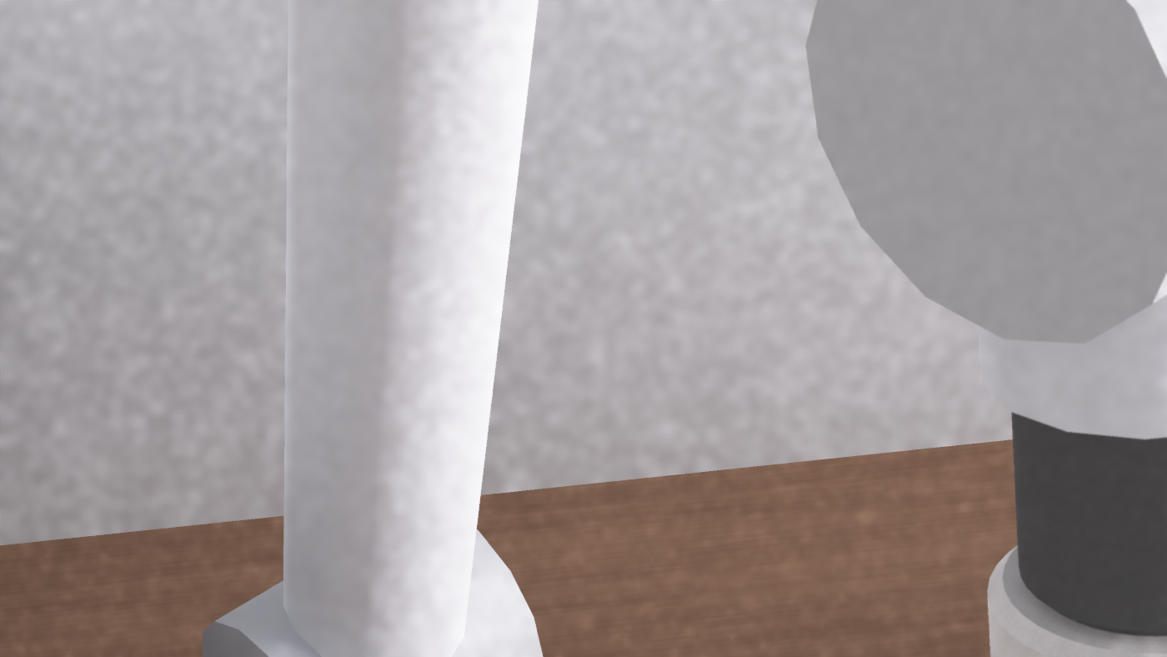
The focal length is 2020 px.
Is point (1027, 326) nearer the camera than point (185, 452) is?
Yes

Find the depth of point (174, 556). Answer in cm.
Approximately 108.2 centimeters

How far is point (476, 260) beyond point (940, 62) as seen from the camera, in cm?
Approximately 21.1 centimeters

